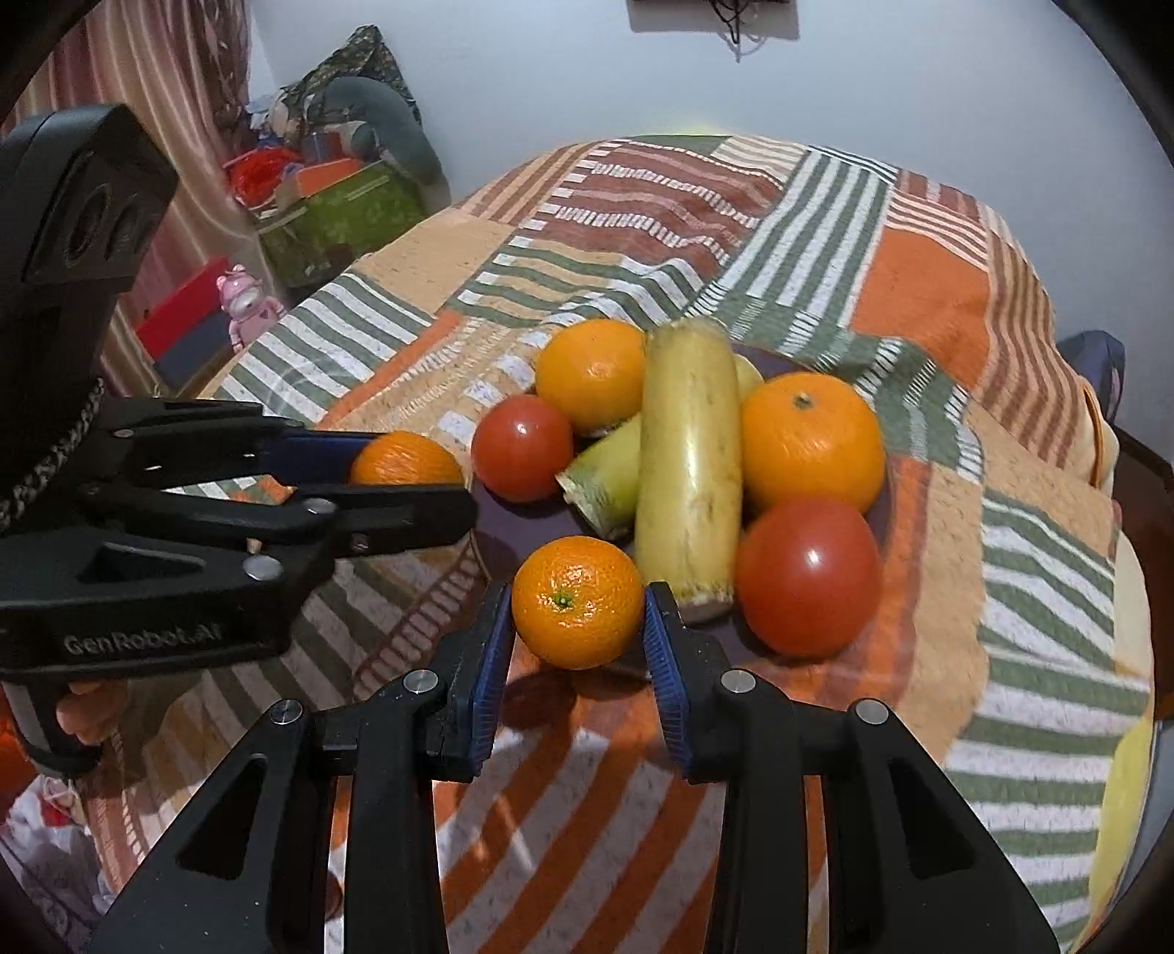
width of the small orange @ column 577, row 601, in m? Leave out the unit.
0.033
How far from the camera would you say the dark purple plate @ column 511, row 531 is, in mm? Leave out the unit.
194
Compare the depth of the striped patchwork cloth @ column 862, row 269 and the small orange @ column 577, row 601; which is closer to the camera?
small orange
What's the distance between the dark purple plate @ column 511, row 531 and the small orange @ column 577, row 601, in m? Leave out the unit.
0.095
